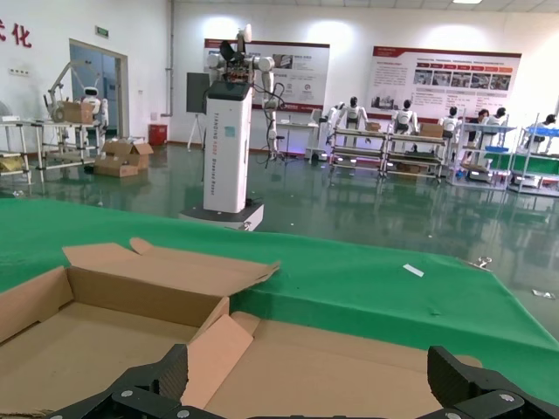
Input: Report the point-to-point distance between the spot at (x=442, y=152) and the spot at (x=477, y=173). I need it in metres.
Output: roughly 0.66 m
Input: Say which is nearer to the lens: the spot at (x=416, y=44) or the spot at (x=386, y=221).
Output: the spot at (x=386, y=221)
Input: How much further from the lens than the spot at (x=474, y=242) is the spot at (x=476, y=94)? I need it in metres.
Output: roughly 2.68 m
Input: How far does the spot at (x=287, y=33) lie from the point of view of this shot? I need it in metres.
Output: roughly 6.14 m
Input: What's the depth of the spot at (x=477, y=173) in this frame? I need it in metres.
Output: roughly 5.60 m
